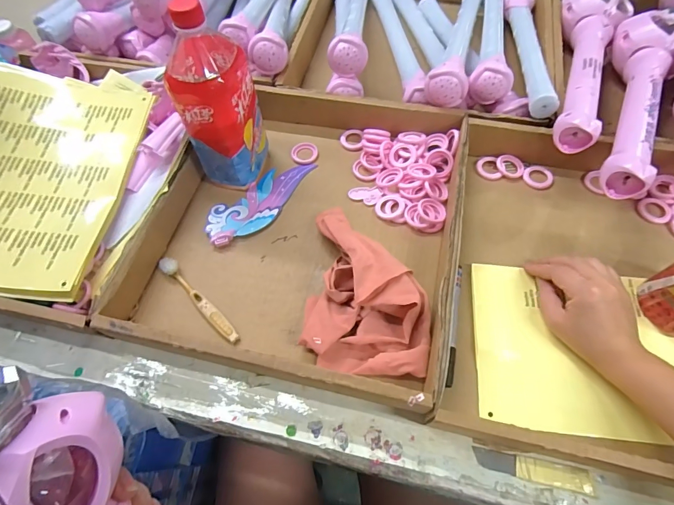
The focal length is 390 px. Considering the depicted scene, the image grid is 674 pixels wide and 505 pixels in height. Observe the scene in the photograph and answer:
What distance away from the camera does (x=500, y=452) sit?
374 millimetres

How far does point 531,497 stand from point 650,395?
138 mm

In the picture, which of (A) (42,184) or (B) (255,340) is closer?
(B) (255,340)

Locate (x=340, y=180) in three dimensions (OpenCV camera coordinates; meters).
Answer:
(0.005, -0.098, 0.532)

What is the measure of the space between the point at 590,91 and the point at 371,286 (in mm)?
369

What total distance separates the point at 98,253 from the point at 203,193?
14.8 cm

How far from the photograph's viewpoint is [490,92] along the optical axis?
1.676 ft

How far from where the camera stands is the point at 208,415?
0.40m

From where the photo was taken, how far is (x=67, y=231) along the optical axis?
44.6 cm

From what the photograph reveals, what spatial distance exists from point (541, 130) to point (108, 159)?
553 mm

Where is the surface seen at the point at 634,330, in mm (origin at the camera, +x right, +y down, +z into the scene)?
(287, 76, 381)

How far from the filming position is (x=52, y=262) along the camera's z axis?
0.43 meters

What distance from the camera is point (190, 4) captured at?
1.209 feet

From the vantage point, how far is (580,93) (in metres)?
0.48

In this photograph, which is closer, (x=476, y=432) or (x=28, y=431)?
(x=28, y=431)

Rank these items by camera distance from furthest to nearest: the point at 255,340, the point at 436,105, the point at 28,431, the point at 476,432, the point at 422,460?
the point at 436,105 > the point at 255,340 > the point at 422,460 > the point at 476,432 > the point at 28,431

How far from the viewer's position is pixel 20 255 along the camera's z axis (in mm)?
426

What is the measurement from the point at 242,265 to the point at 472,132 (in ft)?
1.16

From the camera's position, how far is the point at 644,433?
36.9 centimetres

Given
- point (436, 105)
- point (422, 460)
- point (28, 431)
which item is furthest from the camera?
point (436, 105)

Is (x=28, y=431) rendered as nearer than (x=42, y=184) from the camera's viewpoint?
Yes

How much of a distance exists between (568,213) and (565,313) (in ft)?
0.52

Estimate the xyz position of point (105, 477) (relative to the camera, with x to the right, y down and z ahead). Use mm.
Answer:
(-132, 128, 224)
